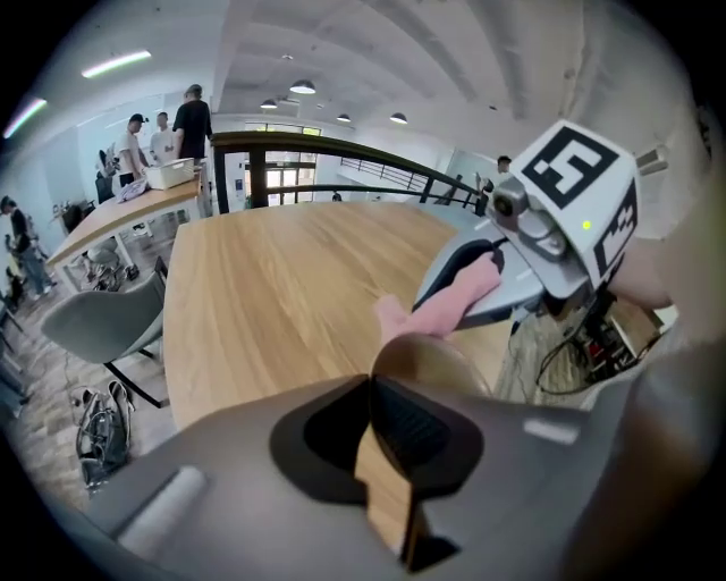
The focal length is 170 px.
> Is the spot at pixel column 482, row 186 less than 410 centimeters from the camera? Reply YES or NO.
YES
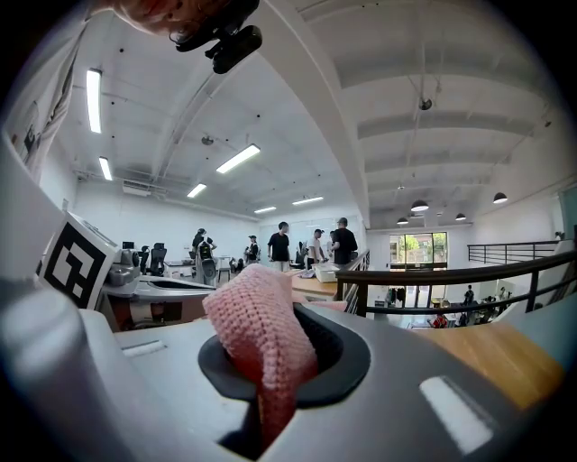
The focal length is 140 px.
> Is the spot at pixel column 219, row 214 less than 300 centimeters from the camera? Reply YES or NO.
NO
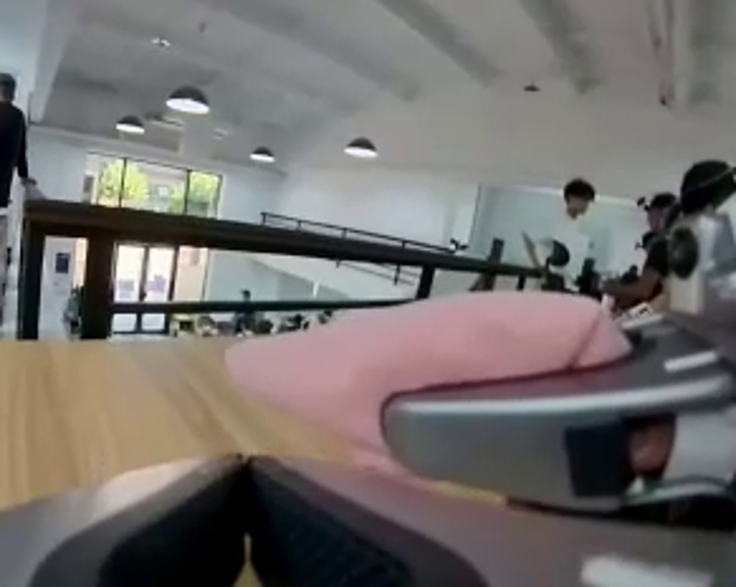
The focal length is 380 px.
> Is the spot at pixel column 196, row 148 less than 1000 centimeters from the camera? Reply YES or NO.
YES
